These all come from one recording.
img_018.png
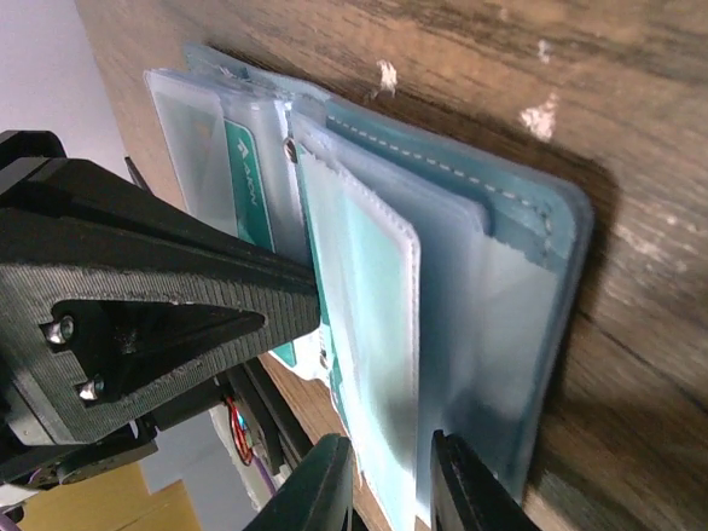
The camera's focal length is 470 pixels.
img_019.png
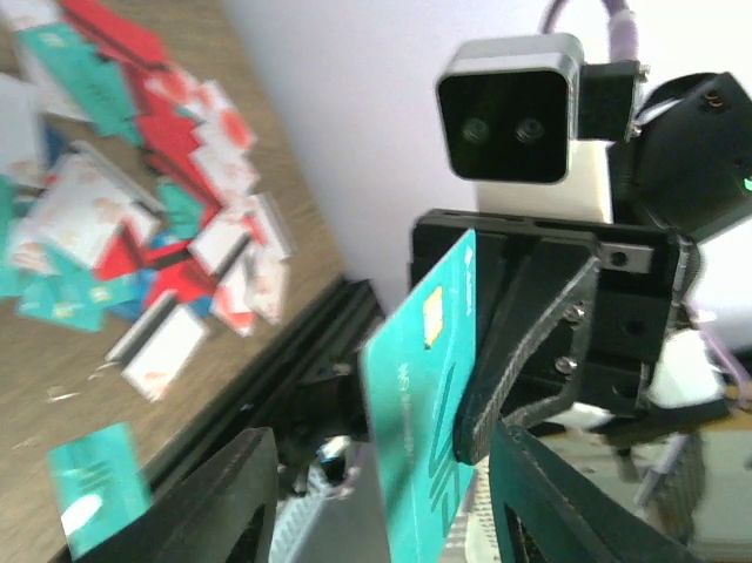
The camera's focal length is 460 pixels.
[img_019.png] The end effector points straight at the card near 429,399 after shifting 0.4 inches to the right and 0.3 inches up.
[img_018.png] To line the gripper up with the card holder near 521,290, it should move 0.7 inches to the right and 1.7 inches up.
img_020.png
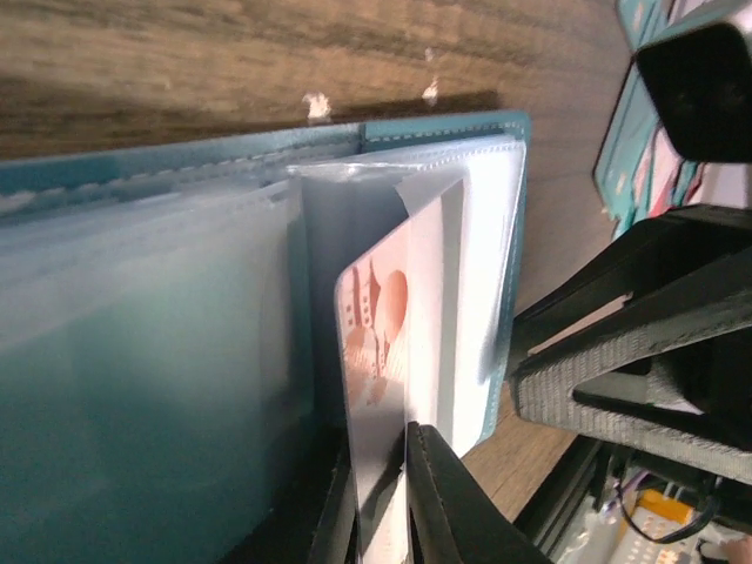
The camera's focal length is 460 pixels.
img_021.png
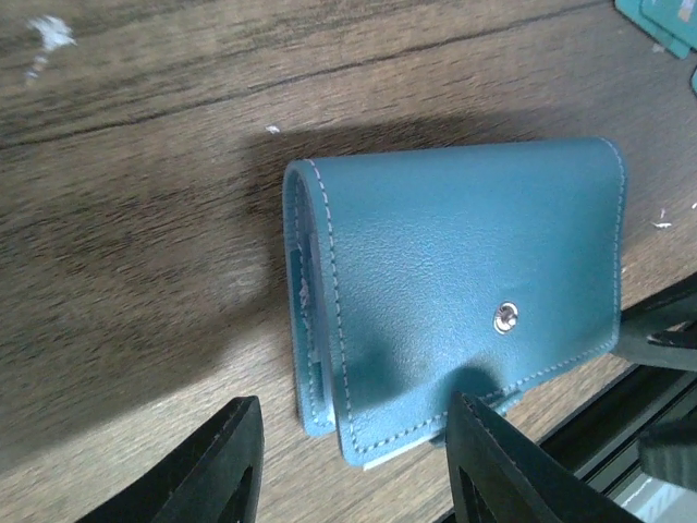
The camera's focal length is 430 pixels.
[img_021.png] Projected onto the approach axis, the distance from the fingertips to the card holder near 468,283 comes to 0.5 inches.
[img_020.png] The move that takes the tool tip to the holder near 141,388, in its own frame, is 1.3 inches to the left, 1.2 inches up and 0.8 inches back.
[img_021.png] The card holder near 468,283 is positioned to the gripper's right.
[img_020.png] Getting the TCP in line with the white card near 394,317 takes 0.1 inches to the right and 1.2 inches up.
